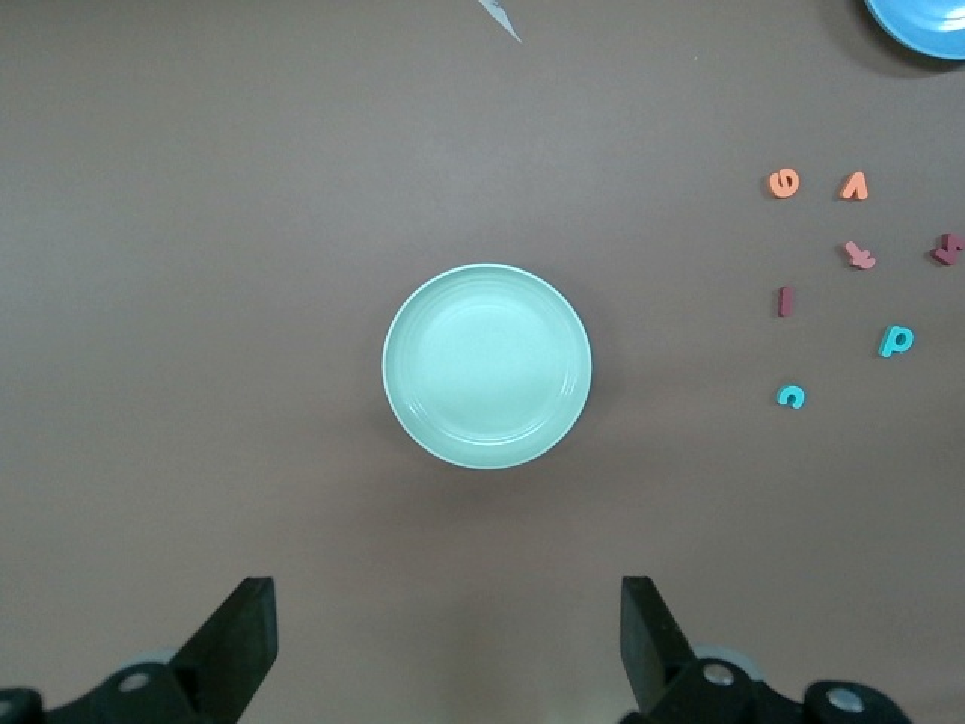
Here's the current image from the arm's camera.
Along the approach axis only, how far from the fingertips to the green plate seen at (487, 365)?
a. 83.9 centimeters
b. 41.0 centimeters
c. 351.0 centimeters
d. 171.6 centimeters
b
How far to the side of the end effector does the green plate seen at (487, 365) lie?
1.0 centimeters right.
